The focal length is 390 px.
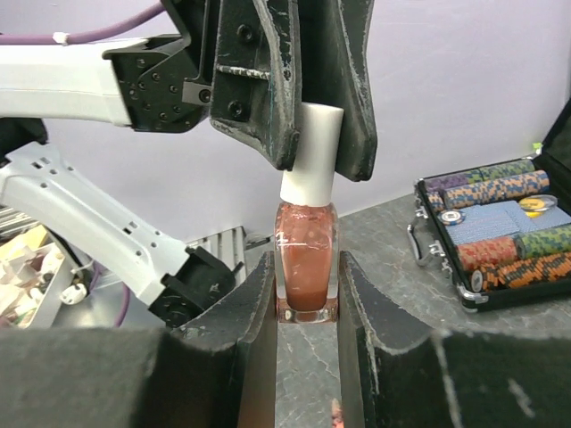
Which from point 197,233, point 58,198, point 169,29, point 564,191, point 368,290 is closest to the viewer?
point 368,290

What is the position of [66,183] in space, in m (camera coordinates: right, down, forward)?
(-0.219, -0.031, 0.404)

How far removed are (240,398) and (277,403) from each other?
16.08 inches

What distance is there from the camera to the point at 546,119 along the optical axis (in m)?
0.764

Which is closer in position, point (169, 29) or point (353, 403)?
point (353, 403)

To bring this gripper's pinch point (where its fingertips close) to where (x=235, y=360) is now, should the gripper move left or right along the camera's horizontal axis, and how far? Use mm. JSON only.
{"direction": "left", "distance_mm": 17}

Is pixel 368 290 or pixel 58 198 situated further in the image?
pixel 58 198

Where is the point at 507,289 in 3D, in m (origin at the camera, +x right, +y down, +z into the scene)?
(0.254, 0.086, 0.420)

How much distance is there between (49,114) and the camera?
32.5 centimetres

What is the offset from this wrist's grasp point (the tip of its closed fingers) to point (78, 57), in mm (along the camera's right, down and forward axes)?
(-158, -130, 138)

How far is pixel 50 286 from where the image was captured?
27.04 inches

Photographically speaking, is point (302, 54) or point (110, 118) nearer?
point (302, 54)

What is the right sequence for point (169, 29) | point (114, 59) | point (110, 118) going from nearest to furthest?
1. point (114, 59)
2. point (110, 118)
3. point (169, 29)

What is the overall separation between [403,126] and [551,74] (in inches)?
12.42

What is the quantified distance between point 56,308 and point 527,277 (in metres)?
0.717

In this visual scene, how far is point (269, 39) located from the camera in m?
0.117

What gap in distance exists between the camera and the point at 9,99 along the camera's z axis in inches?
12.86

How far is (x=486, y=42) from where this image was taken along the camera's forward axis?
67.2cm

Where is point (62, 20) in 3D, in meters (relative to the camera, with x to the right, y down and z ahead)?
(-0.322, -0.280, 0.581)

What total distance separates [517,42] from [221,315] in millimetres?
815

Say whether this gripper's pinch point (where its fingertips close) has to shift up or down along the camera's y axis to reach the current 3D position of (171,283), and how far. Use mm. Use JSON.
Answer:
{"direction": "down", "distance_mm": 54}

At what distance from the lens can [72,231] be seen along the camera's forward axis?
40.4 centimetres

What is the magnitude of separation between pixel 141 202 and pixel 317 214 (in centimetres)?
66.7

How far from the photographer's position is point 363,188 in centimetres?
78.5

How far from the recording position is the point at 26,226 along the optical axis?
1078 millimetres

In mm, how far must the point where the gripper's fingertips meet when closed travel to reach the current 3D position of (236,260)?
546

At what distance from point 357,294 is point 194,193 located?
0.665 meters
